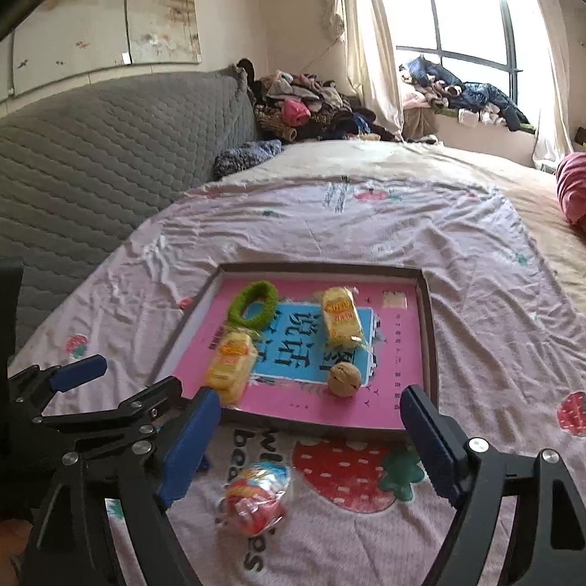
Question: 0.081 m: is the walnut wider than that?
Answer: no

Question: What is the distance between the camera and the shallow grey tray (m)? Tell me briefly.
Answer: 0.28 m, roughly.

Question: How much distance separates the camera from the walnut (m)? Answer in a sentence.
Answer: That's 0.25 m.

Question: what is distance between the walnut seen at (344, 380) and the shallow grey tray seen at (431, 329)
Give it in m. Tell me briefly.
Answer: ~0.11 m

